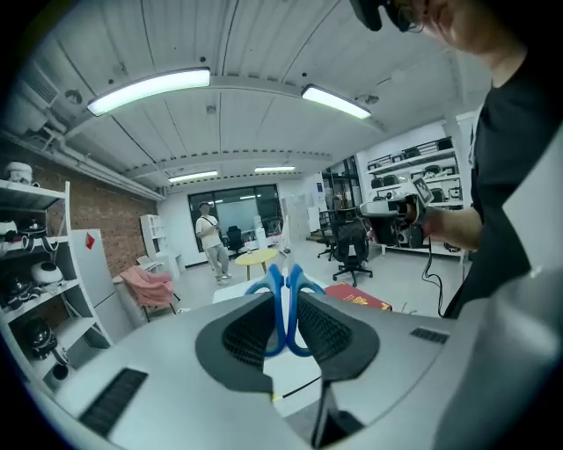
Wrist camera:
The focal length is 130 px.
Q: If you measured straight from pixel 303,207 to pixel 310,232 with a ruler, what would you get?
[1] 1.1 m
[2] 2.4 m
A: [1]
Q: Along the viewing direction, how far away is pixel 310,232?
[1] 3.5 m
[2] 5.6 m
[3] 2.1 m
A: [2]
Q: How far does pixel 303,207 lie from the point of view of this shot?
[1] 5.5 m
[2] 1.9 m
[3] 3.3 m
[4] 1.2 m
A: [1]
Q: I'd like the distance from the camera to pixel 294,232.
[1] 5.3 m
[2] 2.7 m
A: [1]
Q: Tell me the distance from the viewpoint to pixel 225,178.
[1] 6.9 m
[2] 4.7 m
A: [2]
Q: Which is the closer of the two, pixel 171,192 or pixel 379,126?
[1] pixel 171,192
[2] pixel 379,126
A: [2]
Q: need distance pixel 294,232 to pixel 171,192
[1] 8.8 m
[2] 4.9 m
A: [2]
